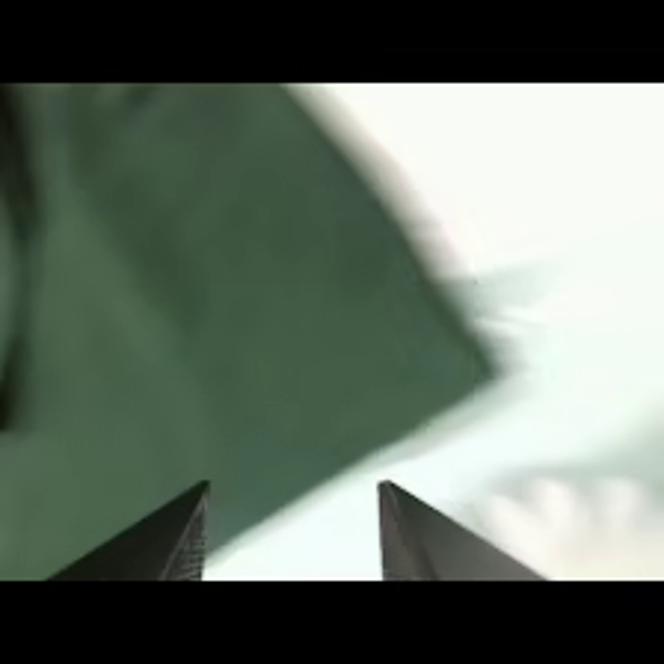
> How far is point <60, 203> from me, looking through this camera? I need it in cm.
Close to 32.6 cm.
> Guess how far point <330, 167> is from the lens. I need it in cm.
Roughly 25.2 cm from the viewpoint.
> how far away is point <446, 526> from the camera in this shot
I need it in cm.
16.0 cm from the camera.
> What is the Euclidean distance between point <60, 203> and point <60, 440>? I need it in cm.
It comes to 13.1 cm.
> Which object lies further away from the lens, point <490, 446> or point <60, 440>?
Probably point <60, 440>.
